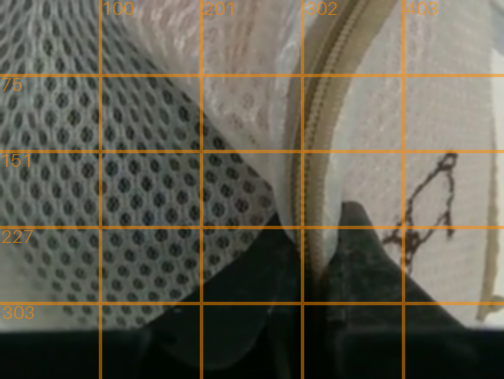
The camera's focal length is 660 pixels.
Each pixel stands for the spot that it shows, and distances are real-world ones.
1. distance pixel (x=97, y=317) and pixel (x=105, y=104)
5.1 centimetres
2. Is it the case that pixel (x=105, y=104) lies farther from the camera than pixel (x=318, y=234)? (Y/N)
Y
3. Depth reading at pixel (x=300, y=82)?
11.6 centimetres
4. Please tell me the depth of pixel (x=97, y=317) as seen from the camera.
16.6 centimetres
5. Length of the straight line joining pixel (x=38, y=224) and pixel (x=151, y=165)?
3.2 centimetres
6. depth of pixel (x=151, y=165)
15.4 centimetres
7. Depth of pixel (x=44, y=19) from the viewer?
15.4 centimetres
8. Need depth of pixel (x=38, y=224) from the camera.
16.4 centimetres
